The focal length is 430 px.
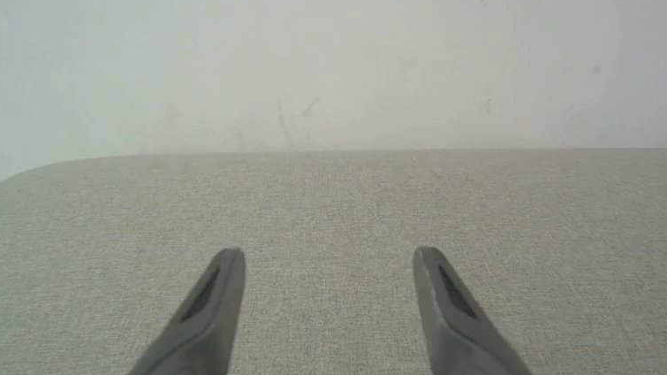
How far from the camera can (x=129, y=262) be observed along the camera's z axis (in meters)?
0.284

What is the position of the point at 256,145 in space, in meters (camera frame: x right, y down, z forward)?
(-0.103, -0.056, 0.589)

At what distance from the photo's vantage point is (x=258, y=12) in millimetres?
499

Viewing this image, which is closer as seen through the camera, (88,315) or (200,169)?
(88,315)

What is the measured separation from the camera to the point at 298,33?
510mm

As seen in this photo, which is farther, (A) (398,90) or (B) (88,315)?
(A) (398,90)

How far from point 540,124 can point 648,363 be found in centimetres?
42.8

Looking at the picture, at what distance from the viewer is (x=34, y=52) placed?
52.5 cm

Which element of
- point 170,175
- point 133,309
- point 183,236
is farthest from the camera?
point 170,175

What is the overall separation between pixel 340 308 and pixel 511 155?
0.747ft

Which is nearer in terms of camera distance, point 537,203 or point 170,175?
point 537,203

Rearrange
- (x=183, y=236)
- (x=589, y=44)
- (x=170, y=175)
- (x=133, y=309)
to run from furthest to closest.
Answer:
1. (x=589, y=44)
2. (x=170, y=175)
3. (x=183, y=236)
4. (x=133, y=309)

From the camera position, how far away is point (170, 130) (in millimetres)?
580

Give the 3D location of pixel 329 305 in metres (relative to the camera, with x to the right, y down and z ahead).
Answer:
(-0.002, 0.065, 0.238)

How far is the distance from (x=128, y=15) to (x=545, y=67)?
49.6 centimetres

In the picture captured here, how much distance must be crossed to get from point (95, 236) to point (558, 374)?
11.86 inches

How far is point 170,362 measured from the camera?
70 millimetres

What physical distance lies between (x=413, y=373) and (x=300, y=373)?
53 mm

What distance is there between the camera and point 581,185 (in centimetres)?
32.4

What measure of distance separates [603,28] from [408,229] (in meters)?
0.403

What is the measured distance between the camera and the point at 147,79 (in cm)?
54.2

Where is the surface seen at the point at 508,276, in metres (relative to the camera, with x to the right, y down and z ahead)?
(0.100, 0.051, 0.247)

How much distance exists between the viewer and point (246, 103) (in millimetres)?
558
